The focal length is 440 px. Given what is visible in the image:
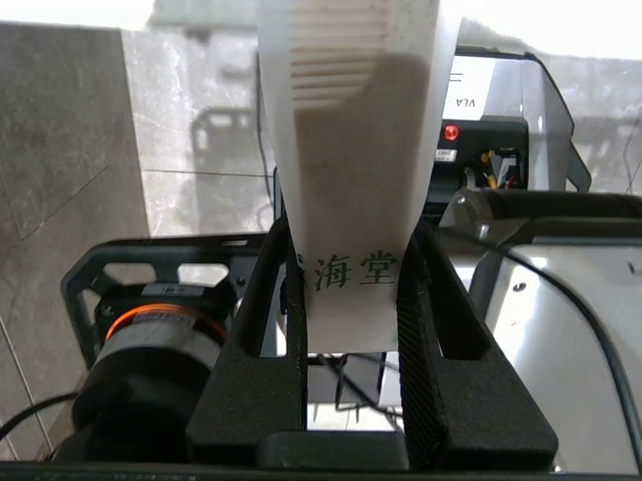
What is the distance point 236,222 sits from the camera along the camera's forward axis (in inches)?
44.35

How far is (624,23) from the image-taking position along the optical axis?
10.5cm

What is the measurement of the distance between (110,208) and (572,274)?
0.856 m

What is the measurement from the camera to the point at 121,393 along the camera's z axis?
237mm

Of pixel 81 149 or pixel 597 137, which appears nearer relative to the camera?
pixel 81 149

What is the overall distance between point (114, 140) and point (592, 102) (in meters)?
1.048

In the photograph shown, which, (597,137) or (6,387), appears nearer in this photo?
(6,387)

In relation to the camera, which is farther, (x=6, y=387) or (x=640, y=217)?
(x=6, y=387)

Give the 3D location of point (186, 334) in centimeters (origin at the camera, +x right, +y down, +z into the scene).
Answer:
(-8.6, 6.0, 27.3)

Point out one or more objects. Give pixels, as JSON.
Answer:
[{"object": "long frosted packet", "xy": [352, 153]}]

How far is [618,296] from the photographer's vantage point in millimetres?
267

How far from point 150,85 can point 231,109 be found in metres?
0.180

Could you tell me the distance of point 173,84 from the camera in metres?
0.941

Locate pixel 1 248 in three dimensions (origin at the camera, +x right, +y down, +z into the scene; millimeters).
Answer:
(-420, 10, 554)

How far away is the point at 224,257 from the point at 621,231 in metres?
0.302

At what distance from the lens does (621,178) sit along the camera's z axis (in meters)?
1.082

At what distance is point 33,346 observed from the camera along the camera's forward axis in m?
0.636

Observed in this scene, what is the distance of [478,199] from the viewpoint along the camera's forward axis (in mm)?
416
